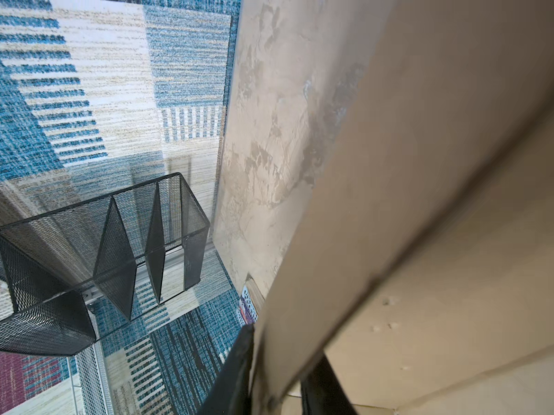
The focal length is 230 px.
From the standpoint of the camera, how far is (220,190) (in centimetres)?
53.5

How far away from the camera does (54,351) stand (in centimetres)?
43.0

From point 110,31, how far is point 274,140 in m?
0.223

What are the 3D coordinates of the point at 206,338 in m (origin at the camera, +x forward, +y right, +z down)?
(0.680, -0.204, 0.355)

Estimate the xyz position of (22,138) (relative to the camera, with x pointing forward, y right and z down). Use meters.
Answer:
(0.305, -0.335, -0.085)

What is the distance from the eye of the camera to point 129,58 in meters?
0.301

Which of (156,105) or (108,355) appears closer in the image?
(156,105)

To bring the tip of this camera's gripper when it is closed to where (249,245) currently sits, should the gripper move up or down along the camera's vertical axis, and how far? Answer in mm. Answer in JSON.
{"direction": "down", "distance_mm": 25}

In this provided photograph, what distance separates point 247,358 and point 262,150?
0.292m

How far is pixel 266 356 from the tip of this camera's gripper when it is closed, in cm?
1.9

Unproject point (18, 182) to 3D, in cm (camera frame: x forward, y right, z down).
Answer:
(34.4, -38.2, -3.5)

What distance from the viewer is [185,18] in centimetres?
29.8

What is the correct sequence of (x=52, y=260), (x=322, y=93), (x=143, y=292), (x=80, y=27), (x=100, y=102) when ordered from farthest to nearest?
(x=143, y=292)
(x=52, y=260)
(x=100, y=102)
(x=80, y=27)
(x=322, y=93)

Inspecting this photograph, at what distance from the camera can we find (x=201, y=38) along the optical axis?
0.324 metres

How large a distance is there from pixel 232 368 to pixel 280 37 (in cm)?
27.6

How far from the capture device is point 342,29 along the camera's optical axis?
18.7cm

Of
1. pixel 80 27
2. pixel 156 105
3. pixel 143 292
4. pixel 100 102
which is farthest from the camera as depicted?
pixel 143 292

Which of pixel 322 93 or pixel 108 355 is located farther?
pixel 108 355

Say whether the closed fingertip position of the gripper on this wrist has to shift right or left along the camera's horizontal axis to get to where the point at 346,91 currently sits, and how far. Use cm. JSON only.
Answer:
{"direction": "right", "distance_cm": 6.1}

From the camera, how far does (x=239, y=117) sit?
14.36 inches

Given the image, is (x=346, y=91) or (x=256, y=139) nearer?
(x=346, y=91)

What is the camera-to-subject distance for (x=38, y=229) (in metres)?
0.419

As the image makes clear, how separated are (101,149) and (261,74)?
286 mm

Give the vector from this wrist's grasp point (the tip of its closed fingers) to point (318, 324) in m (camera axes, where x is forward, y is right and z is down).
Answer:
(-0.030, 0.013, -0.019)

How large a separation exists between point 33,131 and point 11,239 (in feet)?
0.503

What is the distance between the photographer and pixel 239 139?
1.280 ft

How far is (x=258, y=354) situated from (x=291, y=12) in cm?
26.7
